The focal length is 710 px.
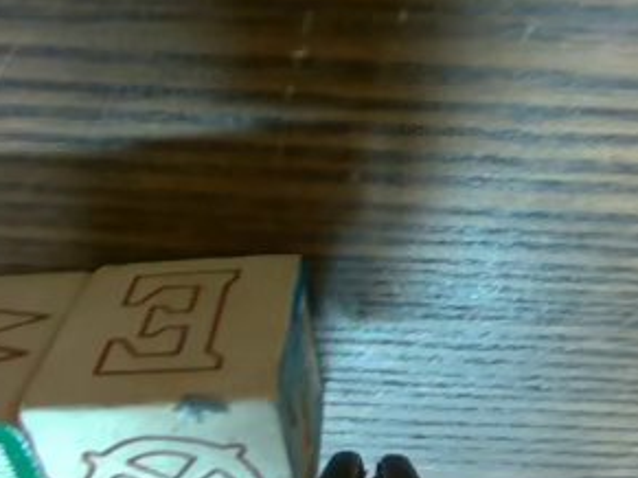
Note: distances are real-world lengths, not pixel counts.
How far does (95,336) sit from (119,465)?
0.054ft

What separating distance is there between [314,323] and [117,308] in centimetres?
3.0

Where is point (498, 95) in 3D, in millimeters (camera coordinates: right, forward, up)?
(23, 90, 18)

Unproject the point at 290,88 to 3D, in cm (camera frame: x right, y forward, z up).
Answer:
(-0.3, 9.2, 1.9)

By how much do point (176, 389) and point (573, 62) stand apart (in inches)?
2.45

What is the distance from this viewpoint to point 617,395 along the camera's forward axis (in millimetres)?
116

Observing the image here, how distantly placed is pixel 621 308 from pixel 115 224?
77 millimetres

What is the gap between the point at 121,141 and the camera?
0.097 m

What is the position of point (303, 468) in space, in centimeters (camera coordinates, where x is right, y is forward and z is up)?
(-0.2, 9.3, -3.0)

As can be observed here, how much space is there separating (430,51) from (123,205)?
48mm

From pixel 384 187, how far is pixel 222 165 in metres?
0.022

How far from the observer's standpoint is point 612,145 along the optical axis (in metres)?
0.092

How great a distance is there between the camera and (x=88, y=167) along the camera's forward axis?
100 mm

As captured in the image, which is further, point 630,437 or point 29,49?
point 630,437

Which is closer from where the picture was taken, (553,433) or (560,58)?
(560,58)

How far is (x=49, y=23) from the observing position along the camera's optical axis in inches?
3.52

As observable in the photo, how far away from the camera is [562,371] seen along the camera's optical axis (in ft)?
0.375

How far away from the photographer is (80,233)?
0.347 ft

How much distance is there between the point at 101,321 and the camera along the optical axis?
0.313 feet

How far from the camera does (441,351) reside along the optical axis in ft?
0.372

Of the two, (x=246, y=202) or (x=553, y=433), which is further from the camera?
(x=553, y=433)
